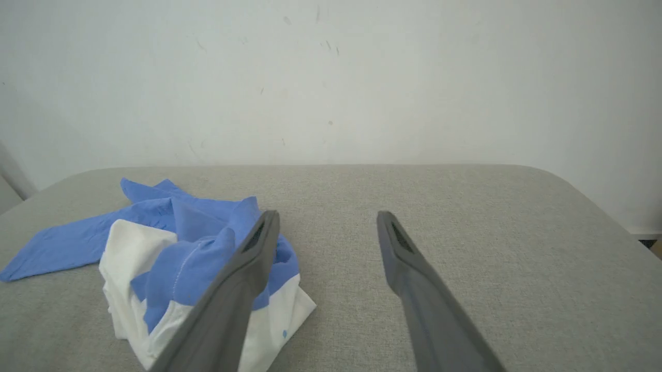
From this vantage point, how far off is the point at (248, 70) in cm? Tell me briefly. Close to 57.1 centimeters.
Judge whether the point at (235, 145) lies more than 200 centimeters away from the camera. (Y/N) N
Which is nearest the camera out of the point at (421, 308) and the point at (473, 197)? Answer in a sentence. The point at (421, 308) is nearer the lens.
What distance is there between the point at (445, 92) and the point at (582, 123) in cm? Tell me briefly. Approximately 32.3 centimeters.
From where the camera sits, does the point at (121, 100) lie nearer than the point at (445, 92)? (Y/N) N
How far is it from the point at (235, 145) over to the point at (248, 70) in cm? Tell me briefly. About 20.7 centimeters apart.
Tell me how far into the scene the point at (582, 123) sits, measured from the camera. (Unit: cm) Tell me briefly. Looks like 55.0 centimeters.
